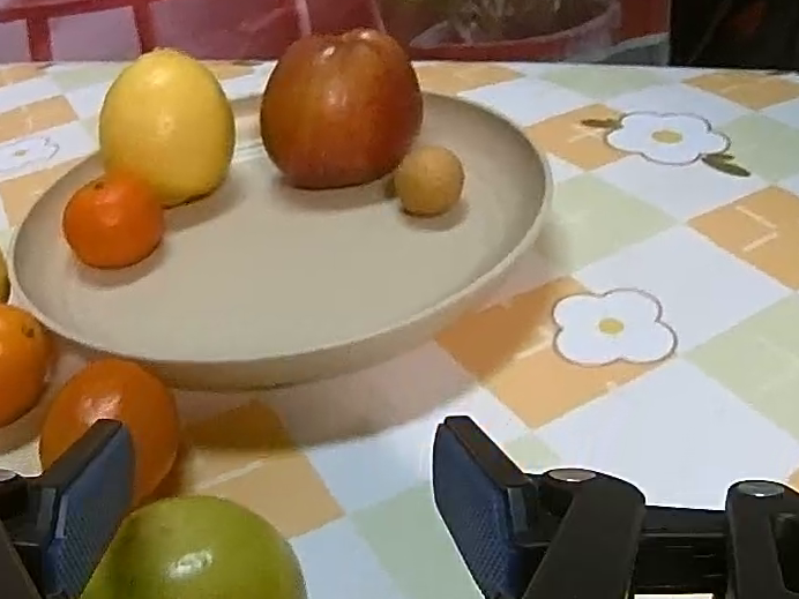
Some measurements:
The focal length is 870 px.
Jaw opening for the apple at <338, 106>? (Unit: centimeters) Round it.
~6 centimeters.

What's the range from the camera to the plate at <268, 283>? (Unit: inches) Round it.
~12 inches.

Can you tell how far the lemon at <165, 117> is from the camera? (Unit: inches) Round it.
~13 inches.

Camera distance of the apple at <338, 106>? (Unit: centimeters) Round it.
~33 centimeters.

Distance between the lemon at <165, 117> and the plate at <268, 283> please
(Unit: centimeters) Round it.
~8 centimeters.

